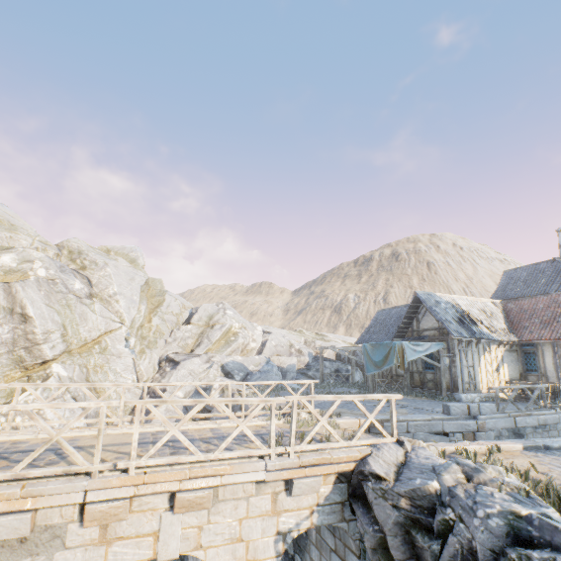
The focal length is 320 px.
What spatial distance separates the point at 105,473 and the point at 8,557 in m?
1.54

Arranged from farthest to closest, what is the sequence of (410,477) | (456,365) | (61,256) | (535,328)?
(61,256) > (535,328) > (456,365) > (410,477)

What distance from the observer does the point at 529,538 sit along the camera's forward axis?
12.9 feet

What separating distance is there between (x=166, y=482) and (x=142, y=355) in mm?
19766

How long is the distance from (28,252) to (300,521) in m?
23.9

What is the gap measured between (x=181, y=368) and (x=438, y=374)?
667 inches

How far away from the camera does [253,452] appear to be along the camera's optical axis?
5.95 metres

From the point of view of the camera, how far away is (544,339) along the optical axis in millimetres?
17730

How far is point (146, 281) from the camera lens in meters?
29.4

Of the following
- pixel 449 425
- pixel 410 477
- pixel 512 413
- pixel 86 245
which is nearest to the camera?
pixel 410 477

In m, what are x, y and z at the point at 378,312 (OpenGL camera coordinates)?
(8.70, -2.94, -27.98)

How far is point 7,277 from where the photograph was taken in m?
19.8

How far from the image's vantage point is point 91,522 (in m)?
4.88

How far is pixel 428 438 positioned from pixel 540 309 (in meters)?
14.4

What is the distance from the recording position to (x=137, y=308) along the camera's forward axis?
25459 millimetres

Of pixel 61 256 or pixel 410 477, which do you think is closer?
pixel 410 477

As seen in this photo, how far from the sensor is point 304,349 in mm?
31776

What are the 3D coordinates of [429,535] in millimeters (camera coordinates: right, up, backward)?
(2421, -4155, -4948)

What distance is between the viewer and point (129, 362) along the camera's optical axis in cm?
2217

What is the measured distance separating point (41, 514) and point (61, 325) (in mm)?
18476

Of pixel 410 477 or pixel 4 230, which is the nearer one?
pixel 410 477

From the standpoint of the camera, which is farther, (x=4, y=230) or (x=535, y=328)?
(x=4, y=230)

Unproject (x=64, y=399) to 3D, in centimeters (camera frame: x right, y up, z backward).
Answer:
(-1240, -691, -1794)
